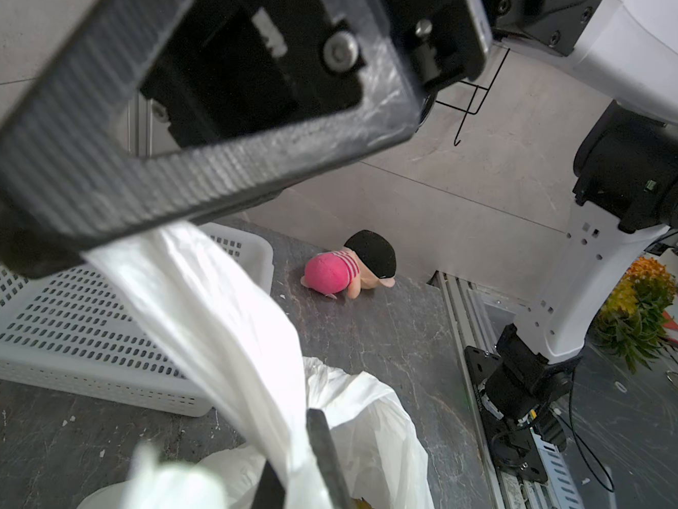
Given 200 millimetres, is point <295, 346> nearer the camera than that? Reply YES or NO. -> YES.
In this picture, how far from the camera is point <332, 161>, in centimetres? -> I'd say 7.6 centimetres.
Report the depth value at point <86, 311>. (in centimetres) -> 44.2 centimetres, roughly.
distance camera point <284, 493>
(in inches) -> Its depth is about 3.0 inches.
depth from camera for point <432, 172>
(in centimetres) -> Its depth is about 72.9 centimetres.
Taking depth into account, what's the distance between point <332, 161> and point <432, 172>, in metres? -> My estimate is 0.695 metres.
